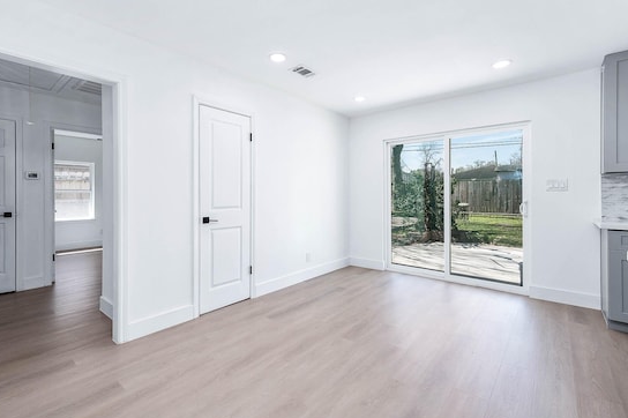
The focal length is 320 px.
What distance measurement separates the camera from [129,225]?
2680 mm

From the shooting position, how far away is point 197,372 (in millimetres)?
2231

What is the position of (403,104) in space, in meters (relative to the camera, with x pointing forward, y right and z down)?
(4.70, 1.32, -1.55)

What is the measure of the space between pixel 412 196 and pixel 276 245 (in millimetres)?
2278

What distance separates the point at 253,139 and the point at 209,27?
1375 millimetres

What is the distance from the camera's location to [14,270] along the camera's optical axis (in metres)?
4.00

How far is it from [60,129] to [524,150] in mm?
6223

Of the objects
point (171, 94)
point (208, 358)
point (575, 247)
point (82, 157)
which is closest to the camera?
point (208, 358)

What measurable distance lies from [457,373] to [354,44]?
2753 millimetres

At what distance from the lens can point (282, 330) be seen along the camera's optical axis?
2.91 meters

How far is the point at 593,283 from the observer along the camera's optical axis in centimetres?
353

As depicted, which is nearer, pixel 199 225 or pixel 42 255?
pixel 199 225

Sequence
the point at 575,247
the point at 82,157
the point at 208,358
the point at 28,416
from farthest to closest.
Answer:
the point at 82,157 > the point at 575,247 > the point at 208,358 > the point at 28,416

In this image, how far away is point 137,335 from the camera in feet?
8.95

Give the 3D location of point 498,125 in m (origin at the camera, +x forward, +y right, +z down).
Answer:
(4.05, 2.32, -1.06)

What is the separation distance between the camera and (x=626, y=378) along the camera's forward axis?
7.15ft

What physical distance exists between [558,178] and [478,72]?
1.51 meters

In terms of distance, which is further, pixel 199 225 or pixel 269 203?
pixel 269 203

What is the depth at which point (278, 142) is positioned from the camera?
13.5ft

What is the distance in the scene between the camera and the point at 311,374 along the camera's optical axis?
7.28 feet

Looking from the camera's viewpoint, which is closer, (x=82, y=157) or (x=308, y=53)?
(x=308, y=53)

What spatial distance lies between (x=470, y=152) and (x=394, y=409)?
11.7 ft

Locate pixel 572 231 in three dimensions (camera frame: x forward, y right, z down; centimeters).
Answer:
(361, 285, 24)
